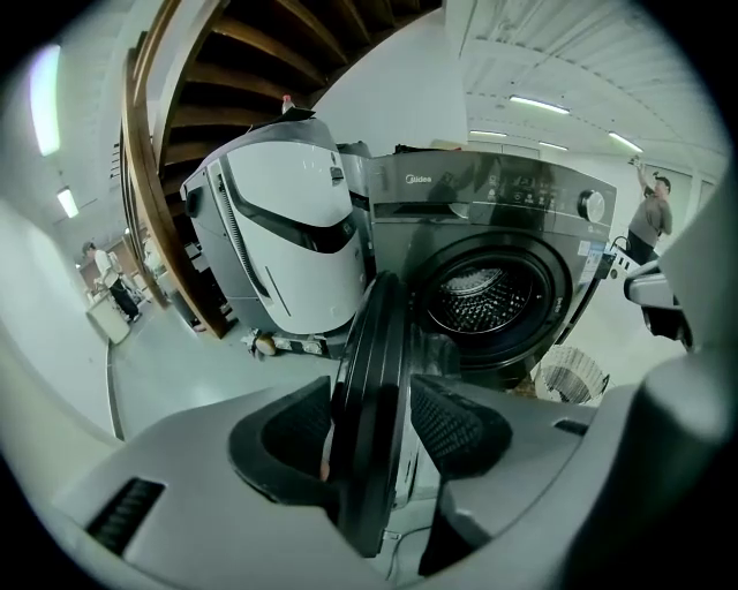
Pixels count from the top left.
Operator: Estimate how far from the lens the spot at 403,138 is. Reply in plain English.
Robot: The spot at 403,138 appears at a camera distance of 130.5 centimeters.
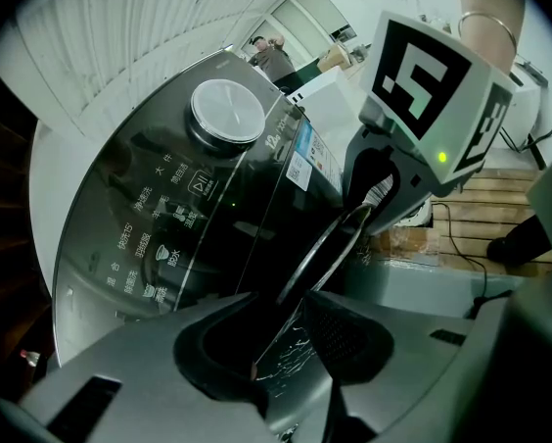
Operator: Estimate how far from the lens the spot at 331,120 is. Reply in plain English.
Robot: The spot at 331,120 appears at a camera distance of 172.3 centimeters.
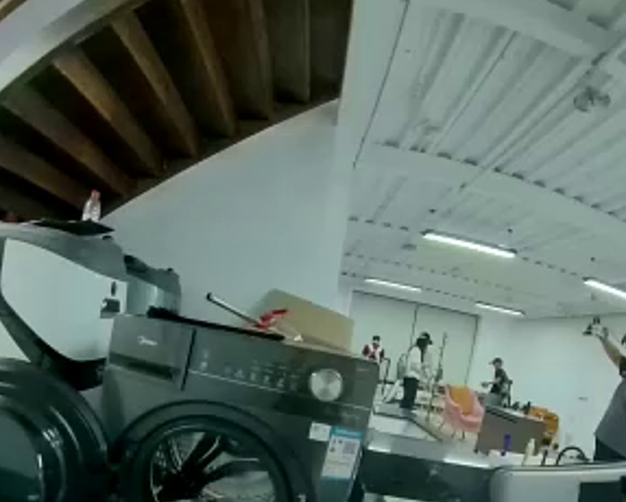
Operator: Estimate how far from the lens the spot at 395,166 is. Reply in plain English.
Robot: The spot at 395,166 appears at a camera distance of 343.3 centimeters.
